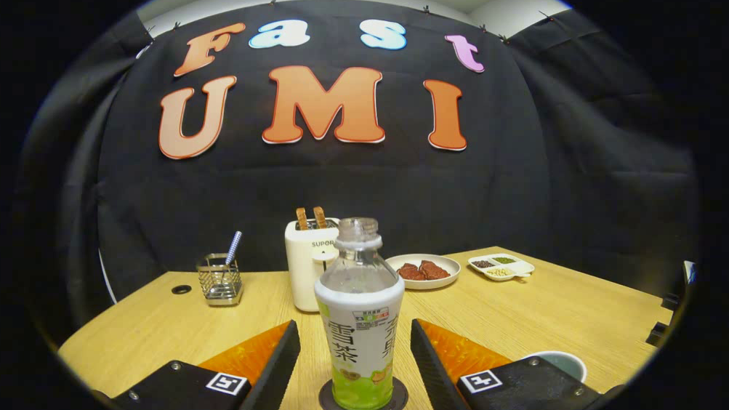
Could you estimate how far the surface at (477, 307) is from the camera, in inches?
14.2 in.
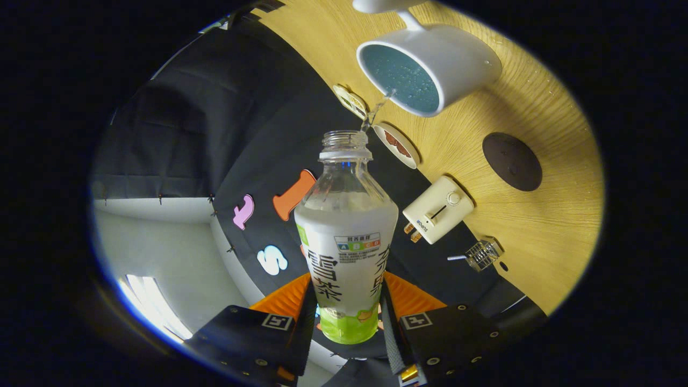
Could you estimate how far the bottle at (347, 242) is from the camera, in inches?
3.1 in.
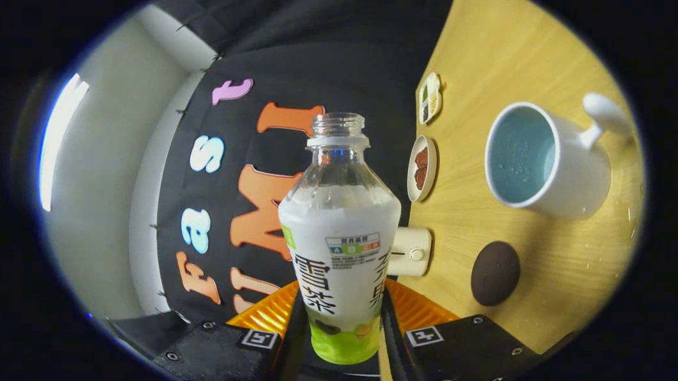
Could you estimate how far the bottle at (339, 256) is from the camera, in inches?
3.2 in.
